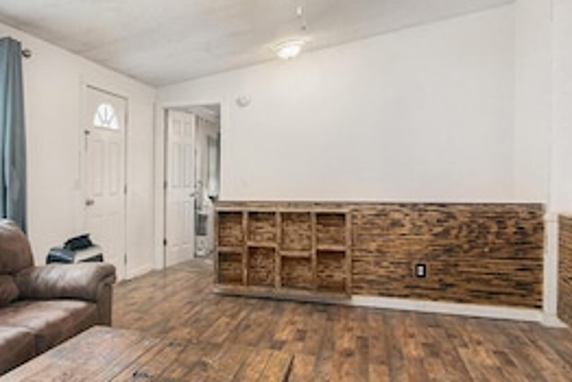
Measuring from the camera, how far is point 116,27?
153 inches

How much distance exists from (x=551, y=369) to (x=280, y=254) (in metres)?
2.26

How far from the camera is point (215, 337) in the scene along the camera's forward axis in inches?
151

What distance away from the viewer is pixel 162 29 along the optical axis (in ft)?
13.7

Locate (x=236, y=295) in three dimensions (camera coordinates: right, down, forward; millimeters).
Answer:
(-596, 1105, 5296)

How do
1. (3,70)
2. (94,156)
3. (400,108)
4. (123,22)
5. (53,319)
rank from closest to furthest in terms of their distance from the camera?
(53,319) → (3,70) → (123,22) → (94,156) → (400,108)

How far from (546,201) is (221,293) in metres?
2.90

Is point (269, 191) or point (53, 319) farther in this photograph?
point (269, 191)

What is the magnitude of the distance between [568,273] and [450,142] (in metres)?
1.60

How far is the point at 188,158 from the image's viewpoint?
7094mm

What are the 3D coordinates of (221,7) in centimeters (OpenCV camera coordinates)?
(-56, -145, 394)

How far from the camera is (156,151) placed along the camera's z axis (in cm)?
632

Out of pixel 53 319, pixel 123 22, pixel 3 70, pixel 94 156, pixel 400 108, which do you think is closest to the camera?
pixel 53 319

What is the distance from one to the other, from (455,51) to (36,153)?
4.22m

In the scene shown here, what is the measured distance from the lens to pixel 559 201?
15.8 ft

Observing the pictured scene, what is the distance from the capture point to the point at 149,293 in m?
5.03

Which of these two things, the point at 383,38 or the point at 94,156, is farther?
the point at 383,38

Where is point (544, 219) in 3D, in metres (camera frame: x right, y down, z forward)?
(1.94, 0.23, 4.94)

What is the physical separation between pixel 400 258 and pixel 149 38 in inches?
123

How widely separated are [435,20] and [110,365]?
4.97 metres

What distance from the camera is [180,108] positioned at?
654cm

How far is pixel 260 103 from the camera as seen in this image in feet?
19.7

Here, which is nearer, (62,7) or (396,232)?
(62,7)
